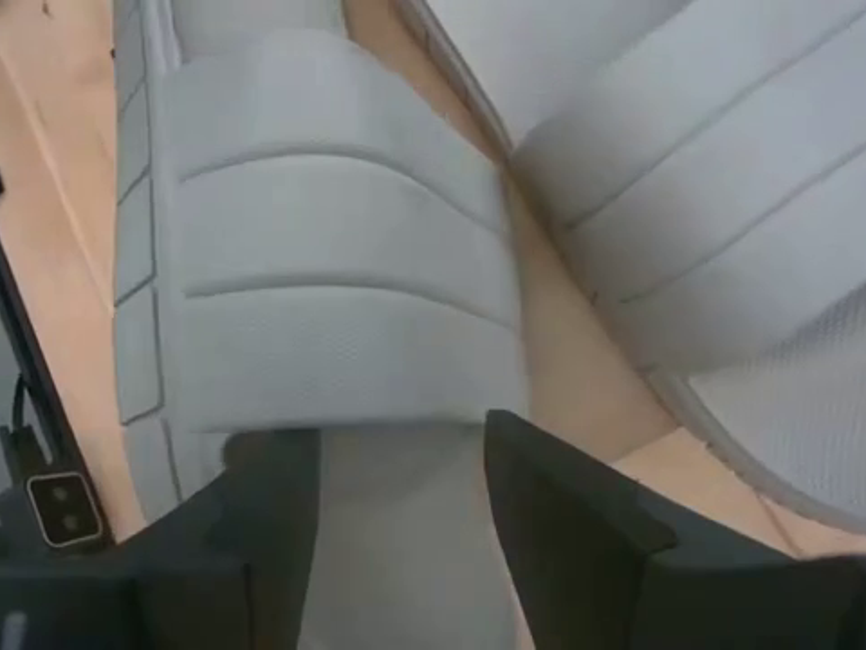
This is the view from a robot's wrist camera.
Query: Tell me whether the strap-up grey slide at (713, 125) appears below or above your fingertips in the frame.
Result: In the frame, the strap-up grey slide at (713, 125) is above the fingertips.
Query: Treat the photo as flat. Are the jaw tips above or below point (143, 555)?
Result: In the photo, the jaw tips are above point (143, 555).
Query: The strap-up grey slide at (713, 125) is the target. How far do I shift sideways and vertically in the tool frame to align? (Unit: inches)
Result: It's 2.6 inches right and 2.1 inches up.
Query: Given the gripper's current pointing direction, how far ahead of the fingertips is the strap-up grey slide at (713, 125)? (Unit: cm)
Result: 3.4 centimeters more.
